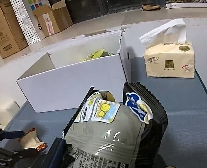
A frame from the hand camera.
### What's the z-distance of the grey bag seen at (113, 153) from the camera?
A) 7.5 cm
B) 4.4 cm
A) 7.5 cm

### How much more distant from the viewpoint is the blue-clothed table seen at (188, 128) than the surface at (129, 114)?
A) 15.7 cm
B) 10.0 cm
A) 15.7 cm

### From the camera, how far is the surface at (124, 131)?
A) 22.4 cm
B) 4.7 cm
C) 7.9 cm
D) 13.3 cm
C) 7.9 cm

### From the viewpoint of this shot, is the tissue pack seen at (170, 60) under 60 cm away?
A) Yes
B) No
A) Yes

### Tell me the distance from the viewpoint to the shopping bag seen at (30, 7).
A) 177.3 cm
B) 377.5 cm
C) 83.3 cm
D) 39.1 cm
C) 83.3 cm

